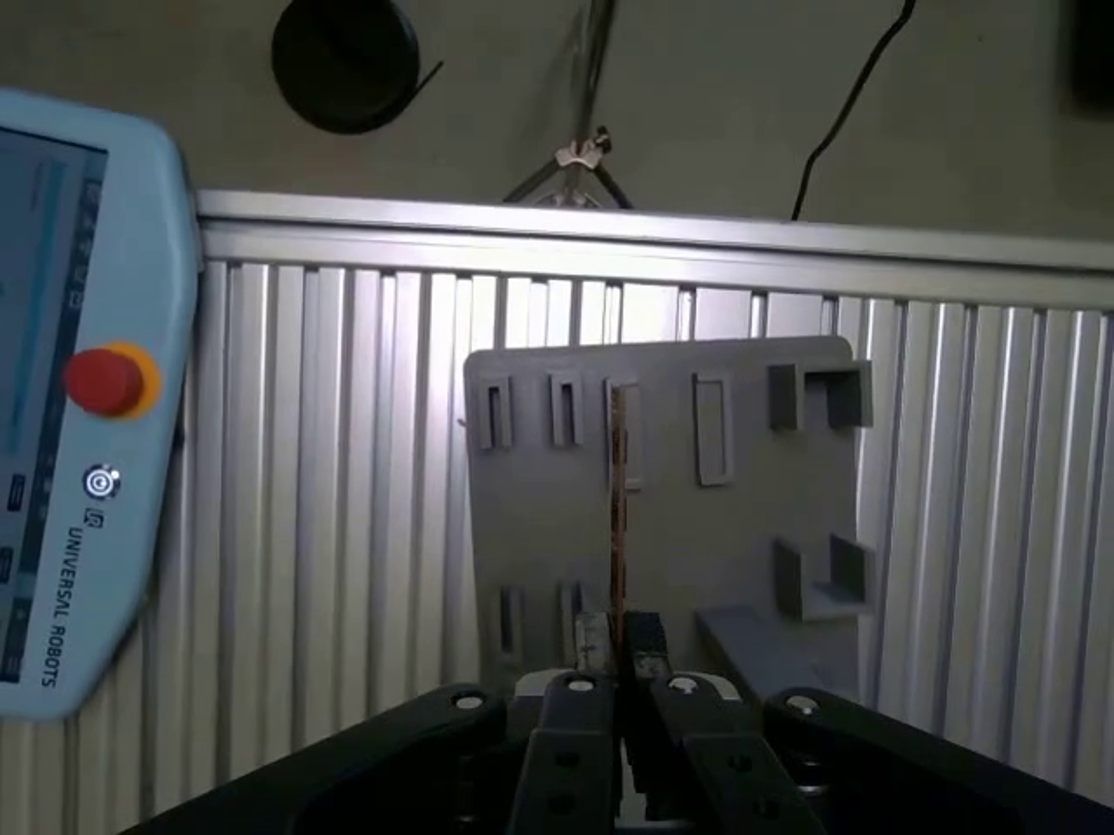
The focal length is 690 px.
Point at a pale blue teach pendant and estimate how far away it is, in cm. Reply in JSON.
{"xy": [70, 435], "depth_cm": 32.1}
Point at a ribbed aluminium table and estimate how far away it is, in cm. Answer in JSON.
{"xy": [314, 451], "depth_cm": 36.1}
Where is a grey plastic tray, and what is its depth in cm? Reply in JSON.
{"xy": [731, 505], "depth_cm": 36.6}
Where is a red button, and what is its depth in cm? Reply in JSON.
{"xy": [107, 378], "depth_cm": 30.4}
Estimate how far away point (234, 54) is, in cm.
111.6
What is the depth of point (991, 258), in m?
0.373
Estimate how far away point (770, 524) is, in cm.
36.8
